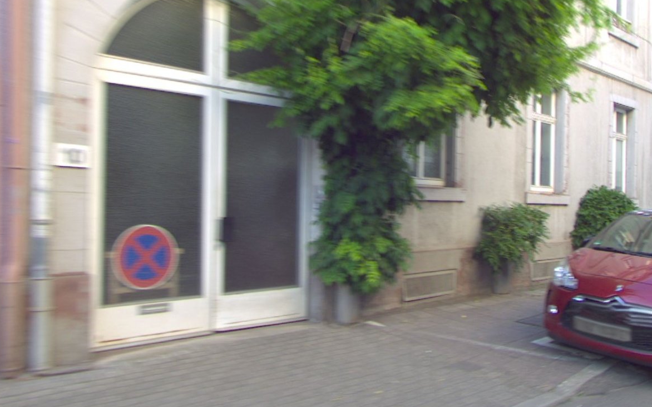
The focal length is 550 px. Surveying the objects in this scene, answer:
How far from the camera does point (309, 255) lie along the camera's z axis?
6.51 meters

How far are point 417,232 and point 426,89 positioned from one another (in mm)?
2916

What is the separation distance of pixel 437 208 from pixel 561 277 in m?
2.43

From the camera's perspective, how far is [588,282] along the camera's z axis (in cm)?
519

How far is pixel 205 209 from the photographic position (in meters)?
5.69

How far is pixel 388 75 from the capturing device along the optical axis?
495cm

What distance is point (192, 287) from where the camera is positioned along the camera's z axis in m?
5.58

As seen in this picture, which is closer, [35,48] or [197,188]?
[35,48]

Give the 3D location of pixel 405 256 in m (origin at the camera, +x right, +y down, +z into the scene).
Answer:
(1.01, 0.65, 6.99)

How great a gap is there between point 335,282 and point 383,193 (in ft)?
3.91

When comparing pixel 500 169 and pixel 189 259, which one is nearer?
pixel 189 259

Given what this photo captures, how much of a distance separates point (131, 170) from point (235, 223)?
8.14 meters

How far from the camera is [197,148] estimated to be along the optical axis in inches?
221

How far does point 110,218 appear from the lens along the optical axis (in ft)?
16.7

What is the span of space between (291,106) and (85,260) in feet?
8.21

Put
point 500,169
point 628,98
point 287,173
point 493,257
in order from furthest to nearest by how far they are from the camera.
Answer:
point 628,98, point 500,169, point 493,257, point 287,173

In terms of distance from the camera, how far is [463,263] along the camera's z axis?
7993 millimetres

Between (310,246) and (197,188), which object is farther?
(310,246)

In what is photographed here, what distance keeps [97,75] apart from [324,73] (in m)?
2.05

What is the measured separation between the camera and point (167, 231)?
5.39 metres

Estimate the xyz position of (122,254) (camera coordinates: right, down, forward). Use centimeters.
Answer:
(-182, 44, 496)

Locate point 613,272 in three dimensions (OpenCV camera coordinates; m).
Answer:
(2.70, 0.62, 5.13)

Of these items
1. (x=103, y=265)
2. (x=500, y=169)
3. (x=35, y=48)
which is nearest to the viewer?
(x=35, y=48)
